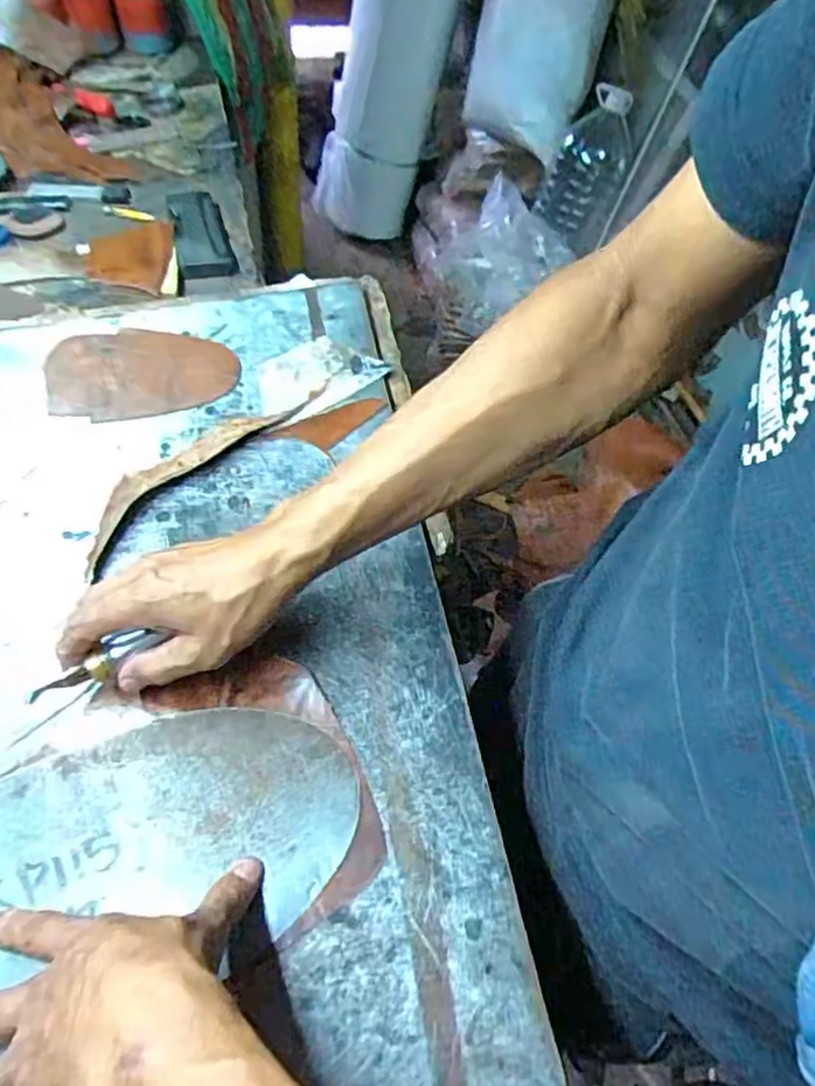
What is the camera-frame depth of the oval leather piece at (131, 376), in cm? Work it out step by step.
Edges: (45, 385), (239, 360)
Physical span parallel to the image plane ≈ 16.6 cm
Apparent span = √((239 − 45)² + (385 − 360)²) = 196 px
Focal length ≈ 680 px
Distance = focal length × physical span / apparent span = 680 × 16.6 / 196 = 57.6 cm
